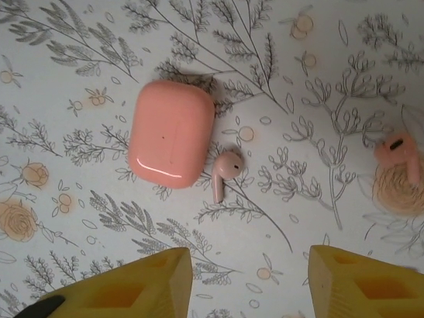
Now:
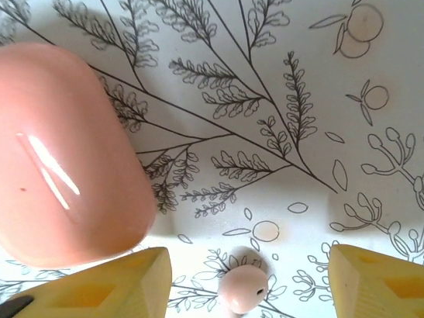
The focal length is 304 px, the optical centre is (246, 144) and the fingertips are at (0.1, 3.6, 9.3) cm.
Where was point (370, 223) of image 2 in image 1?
[306, 138]
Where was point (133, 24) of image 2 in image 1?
[200, 12]
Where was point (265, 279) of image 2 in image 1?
[241, 165]
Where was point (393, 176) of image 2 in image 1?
[319, 108]
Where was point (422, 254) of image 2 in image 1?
[339, 166]
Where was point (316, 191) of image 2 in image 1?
[276, 111]
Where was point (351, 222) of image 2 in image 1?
[295, 135]
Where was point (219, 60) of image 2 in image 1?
[235, 33]
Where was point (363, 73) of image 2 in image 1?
[303, 47]
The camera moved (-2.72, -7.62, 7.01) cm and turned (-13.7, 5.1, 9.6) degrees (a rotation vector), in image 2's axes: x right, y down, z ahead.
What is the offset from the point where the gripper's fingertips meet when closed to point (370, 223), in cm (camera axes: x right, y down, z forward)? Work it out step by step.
Match in image 1: (306, 138)
Lens distortion: small
Without the rotation = (306, 138) rotated by (13.7, -5.1, -9.6) degrees = (272, 56)
Disparity in y = 56 - 223 = -167 px
Pixels from centre = 56 - 144 = -88 px
Depth = (focal length × move down - pixels from centre × move ahead) / disparity = (304 × (-7.62) - (-88) × 7.01) / (-167) = (-2316.48 - (-616.88)) / (-167) = -1699.6 / (-167) = 10.2 cm
Right of the camera = (x - centre x) × depth / focal length = (370 - 246) × 10.2 / 304 = 4.2 cm
Down from the camera = (y - centre y) × depth / focal length = (223 - 144) × 10.2 / 304 = 2.7 cm
Offset = (right, down, depth) - fingertips = (4.2, 2.7, 10.2) - (0.1, 3.6, 9.3) = (4.1, -0.9, 0.9) cm
Is that point where the fingertips would close? maybe
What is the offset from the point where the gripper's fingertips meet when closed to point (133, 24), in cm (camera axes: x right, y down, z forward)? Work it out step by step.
Match in image 1: (200, 12)
Lens distortion: small
Without the rotation = (200, 12) rotated by (13.7, -5.1, -9.6) degrees = (131, -76)
Disparity in y = -76 - 24 = -100 px
Pixels from centre = -76 - 144 = -220 px
Depth = (focal length × move down - pixels from centre × move ahead) / disparity = (304 × (-7.62) - (-220) × 7.01) / (-100) = (-2316.48 - (-1542.2)) / (-100) = -774.28 / (-100) = 7.7 cm
Right of the camera = (x - centre x) × depth / focal length = (133 - 246) × 7.7 / 304 = -2.9 cm
Down from the camera = (y - centre y) × depth / focal length = (24 - 144) × 7.7 / 304 = -3.0 cm
Offset = (right, down, depth) - fingertips = (-2.9, -3.0, 7.7) - (0.1, 3.6, 9.3) = (-3.0, -6.6, -1.6) cm
Is that point where the fingertips would close? no
